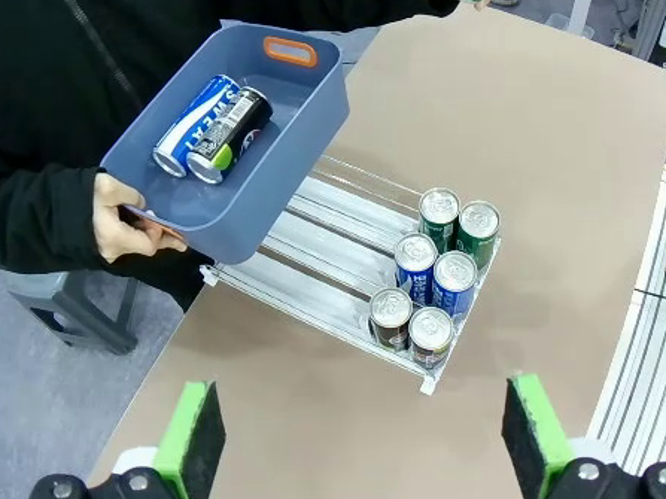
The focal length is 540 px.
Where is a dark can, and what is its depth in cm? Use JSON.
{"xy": [234, 131], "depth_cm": 60.3}
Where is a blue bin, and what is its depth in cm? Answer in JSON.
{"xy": [224, 221], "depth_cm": 52.0}
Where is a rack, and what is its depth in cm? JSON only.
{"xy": [324, 261], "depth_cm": 79.3}
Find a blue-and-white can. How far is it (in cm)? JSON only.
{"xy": [215, 99], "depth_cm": 62.2}
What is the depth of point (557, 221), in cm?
80.1
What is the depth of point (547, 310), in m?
0.735
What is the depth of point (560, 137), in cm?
87.5
